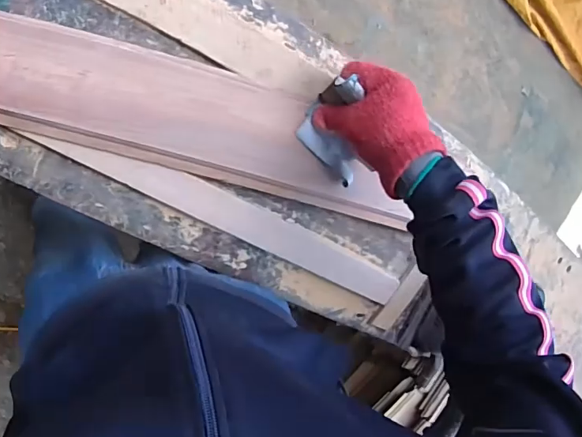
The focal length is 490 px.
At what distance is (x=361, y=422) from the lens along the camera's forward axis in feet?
0.842

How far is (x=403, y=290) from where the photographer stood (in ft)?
2.069

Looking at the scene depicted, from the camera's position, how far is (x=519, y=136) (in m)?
1.658

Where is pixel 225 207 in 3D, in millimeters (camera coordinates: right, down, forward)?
(-67, -12, 496)

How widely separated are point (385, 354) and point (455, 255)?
0.606 meters

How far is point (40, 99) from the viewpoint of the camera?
0.375 metres

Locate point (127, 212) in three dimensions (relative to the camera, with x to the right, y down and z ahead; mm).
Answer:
(-160, -5, 460)

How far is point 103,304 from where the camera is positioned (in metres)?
0.373

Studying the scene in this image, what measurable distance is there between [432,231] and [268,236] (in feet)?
0.654

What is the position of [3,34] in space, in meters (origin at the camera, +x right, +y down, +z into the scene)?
(-0.234, -0.156, 0.334)

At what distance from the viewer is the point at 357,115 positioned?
0.415 m

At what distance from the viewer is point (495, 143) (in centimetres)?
159.8

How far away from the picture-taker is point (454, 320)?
39.2 cm

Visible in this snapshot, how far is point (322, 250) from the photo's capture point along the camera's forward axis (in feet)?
1.844
